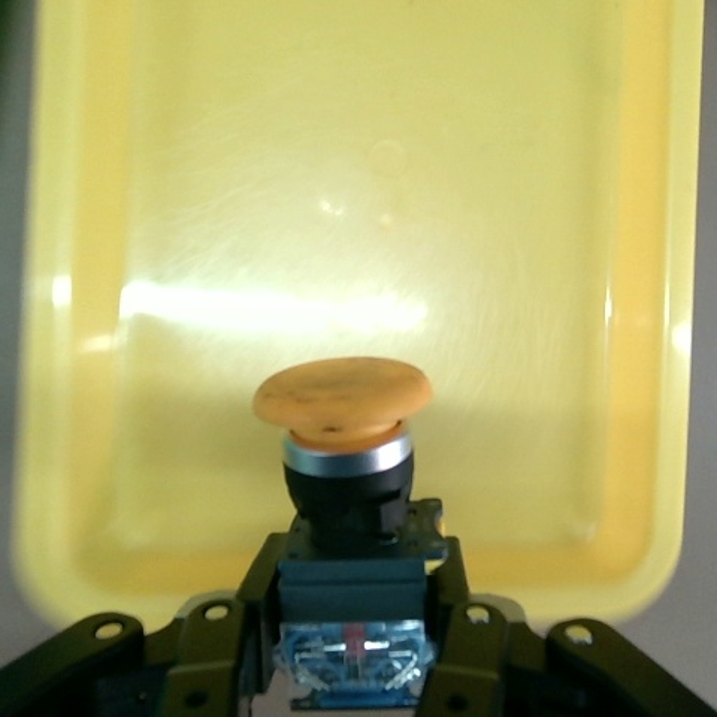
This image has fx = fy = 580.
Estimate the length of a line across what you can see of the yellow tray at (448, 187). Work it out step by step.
Real size ≈ 26.5 cm
Edge pixels: (27, 312), (689, 312)
Size in the image = 689 - 27 = 662 px
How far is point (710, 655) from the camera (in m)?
0.285
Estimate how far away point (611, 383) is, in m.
0.273
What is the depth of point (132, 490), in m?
0.238
